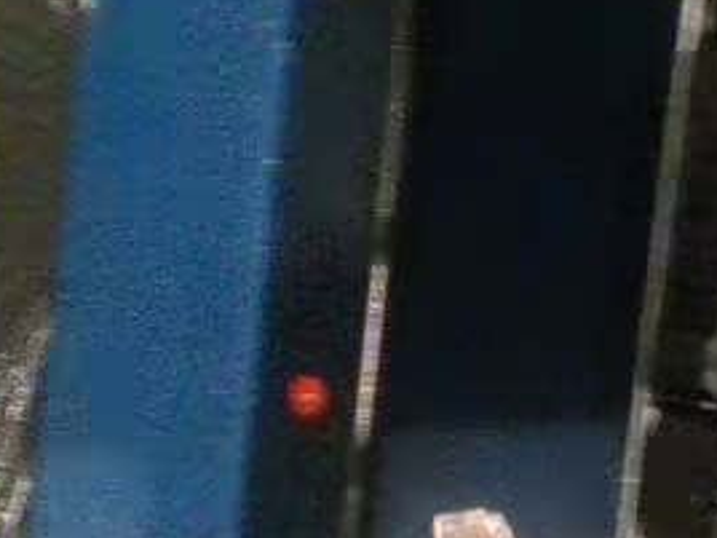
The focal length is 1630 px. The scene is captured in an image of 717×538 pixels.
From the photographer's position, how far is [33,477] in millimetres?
356

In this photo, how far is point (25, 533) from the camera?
1.172ft

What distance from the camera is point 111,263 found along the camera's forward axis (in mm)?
358

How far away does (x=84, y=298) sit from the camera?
360 mm

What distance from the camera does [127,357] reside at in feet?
1.19

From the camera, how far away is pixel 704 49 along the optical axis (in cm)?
31.6
